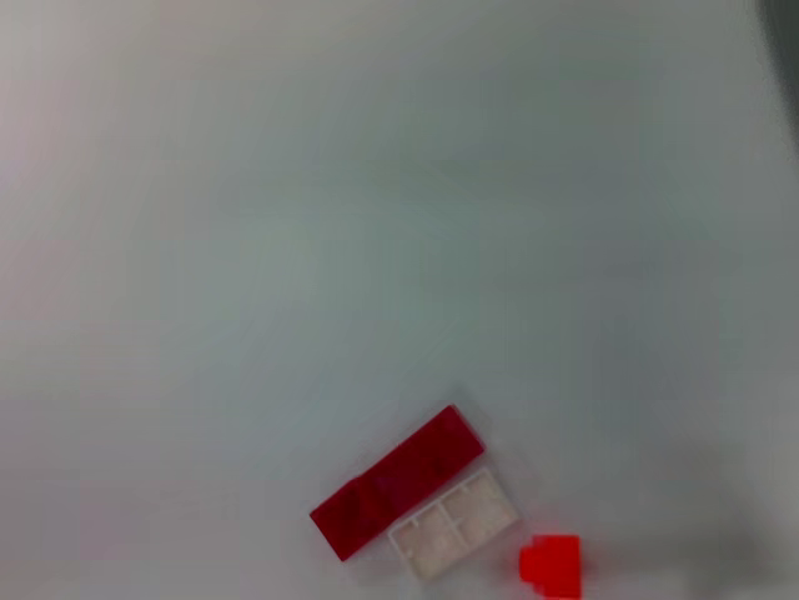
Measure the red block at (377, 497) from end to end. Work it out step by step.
True span ≈ 4.9 cm
Edges: (325, 537), (469, 428)
Span in pixels = √((469 − 325)² + (537 − 428)²) = 181 px
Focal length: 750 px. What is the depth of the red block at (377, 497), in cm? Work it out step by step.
Distance from the camera = focal length × true span ÷ span in pixels = 750 × 4.9 ÷ 181 = 20.3 cm
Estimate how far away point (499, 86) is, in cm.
25.0
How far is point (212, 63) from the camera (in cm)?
25.0
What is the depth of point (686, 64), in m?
0.26
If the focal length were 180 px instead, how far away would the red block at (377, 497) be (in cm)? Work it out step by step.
Distance from the camera = focal length × true span ÷ span in pixels = 180 × 4.9 ÷ 181 = 4.9 cm
